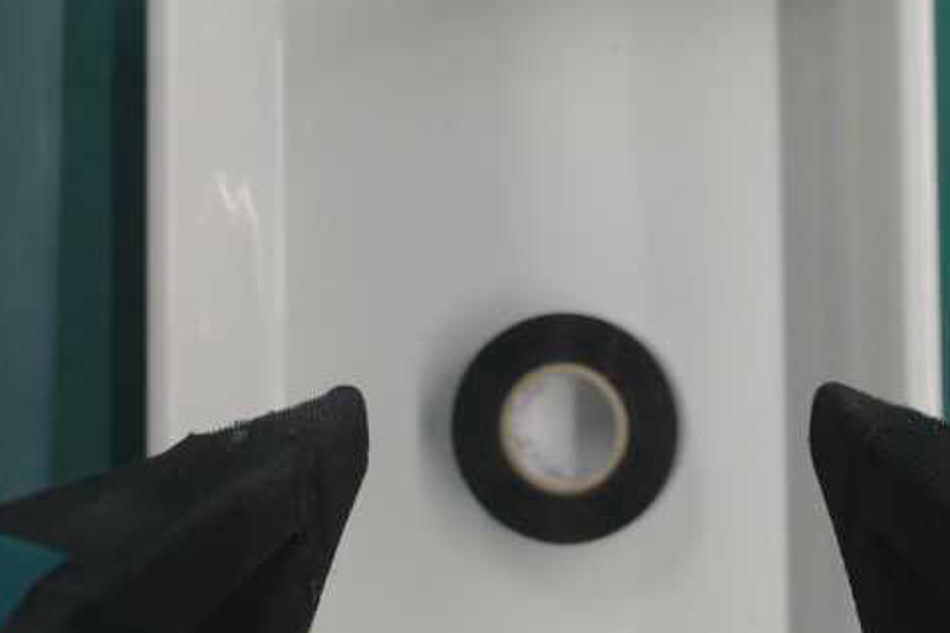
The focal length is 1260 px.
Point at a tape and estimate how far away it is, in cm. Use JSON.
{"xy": [566, 425], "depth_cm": 37.5}
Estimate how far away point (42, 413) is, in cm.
40.1
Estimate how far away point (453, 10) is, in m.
0.386
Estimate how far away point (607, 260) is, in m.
0.376
